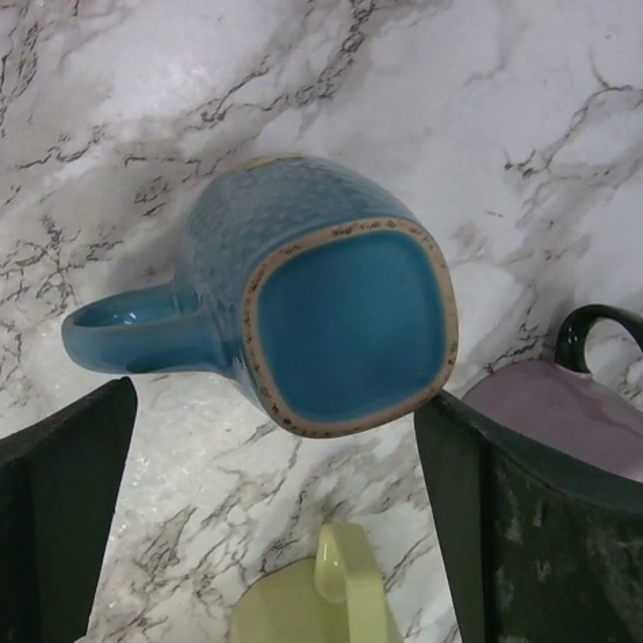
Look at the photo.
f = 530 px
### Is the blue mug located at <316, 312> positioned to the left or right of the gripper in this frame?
right

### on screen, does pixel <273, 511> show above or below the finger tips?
below

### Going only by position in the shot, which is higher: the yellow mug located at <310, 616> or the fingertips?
the fingertips

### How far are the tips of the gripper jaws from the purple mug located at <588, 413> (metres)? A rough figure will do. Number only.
0.14

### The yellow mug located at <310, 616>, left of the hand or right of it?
right

